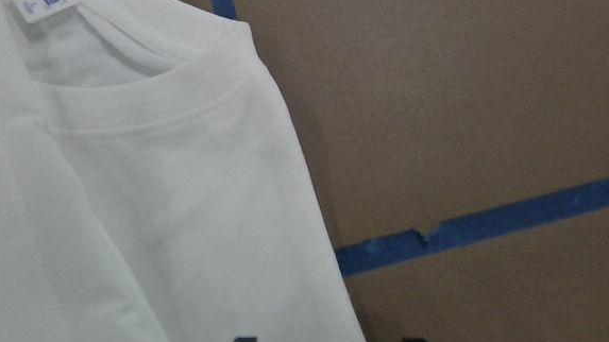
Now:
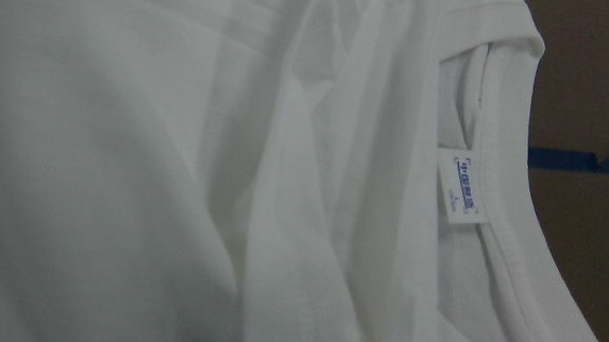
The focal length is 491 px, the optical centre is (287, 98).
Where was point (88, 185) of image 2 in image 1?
out of view
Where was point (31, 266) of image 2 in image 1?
out of view
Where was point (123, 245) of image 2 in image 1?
out of view
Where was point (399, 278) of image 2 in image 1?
out of view
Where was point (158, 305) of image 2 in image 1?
out of view
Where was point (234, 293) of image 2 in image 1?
out of view
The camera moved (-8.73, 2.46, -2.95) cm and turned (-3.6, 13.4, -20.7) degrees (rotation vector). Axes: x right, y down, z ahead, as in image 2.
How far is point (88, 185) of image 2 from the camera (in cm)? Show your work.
In image 1: out of view, so can't triangulate
Depth: about 15.9 cm
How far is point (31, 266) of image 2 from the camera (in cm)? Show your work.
In image 1: out of view, so can't triangulate
Depth: about 14.9 cm
